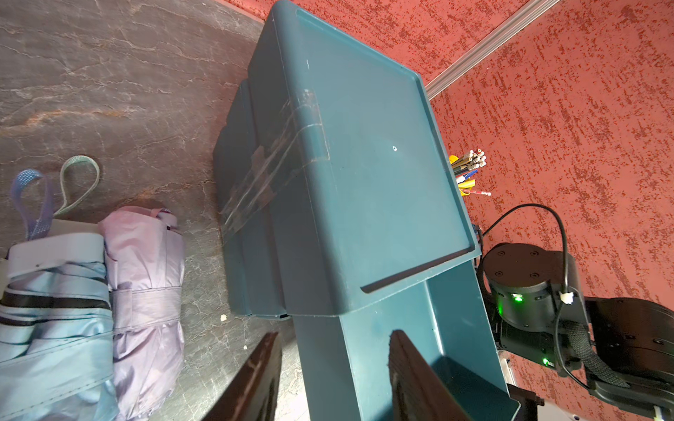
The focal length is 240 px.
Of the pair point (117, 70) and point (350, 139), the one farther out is point (117, 70).
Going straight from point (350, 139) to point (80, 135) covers 0.30 m.
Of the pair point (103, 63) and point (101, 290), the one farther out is point (103, 63).
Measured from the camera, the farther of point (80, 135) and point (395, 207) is point (80, 135).
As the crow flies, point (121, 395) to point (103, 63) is 0.34 m.
